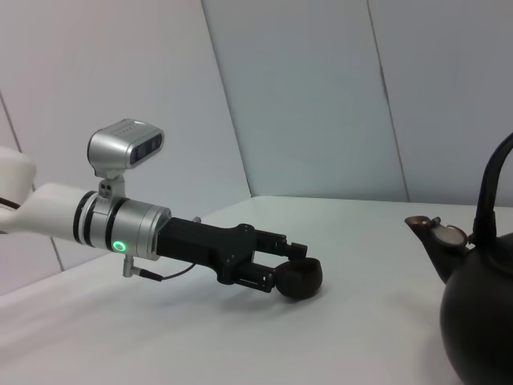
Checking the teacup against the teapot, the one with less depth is the teapot.
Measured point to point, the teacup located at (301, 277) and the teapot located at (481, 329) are 22.9 centimetres apart.
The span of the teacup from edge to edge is 4.7 centimetres.
